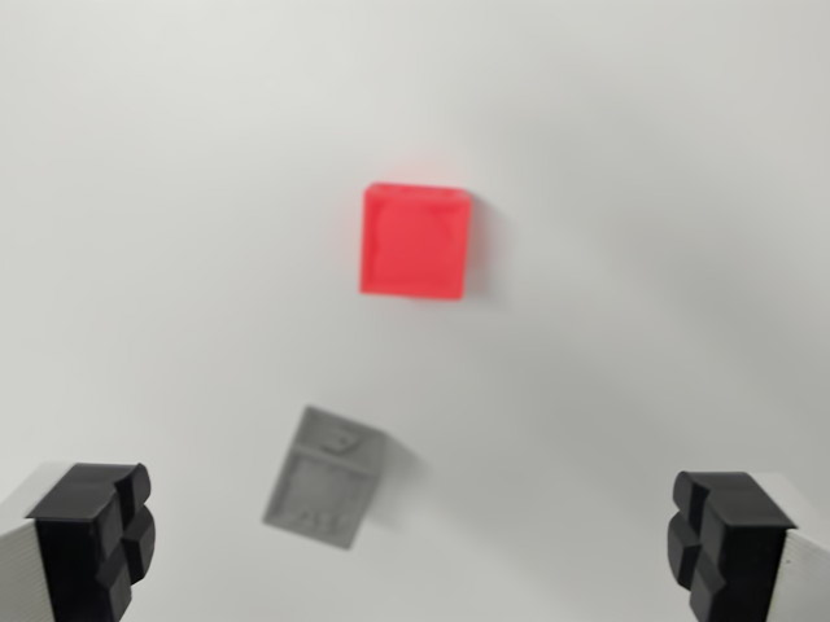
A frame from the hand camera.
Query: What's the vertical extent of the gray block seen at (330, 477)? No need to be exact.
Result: roughly 5 centimetres
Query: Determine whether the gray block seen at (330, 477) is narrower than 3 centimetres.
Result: no
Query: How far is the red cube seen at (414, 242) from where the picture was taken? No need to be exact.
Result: roughly 34 centimetres
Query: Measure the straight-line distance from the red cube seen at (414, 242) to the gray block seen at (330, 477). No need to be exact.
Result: roughly 14 centimetres
